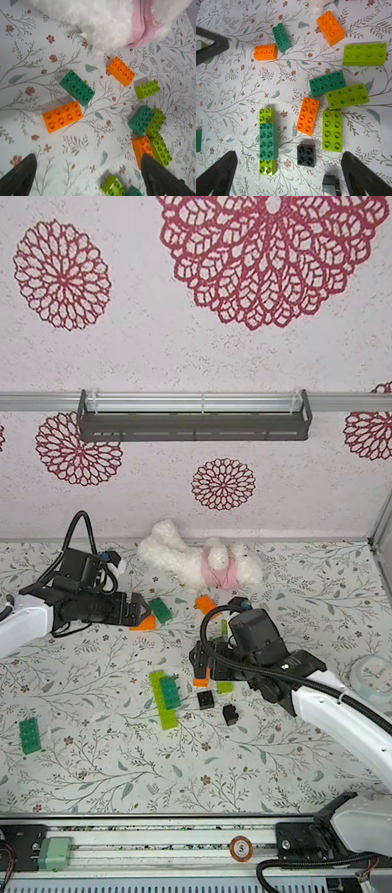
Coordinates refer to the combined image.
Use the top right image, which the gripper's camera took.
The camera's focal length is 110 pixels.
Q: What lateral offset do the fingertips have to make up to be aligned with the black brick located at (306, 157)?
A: right by 3.0 centimeters
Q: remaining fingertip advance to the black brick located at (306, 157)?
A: about 7.1 centimeters
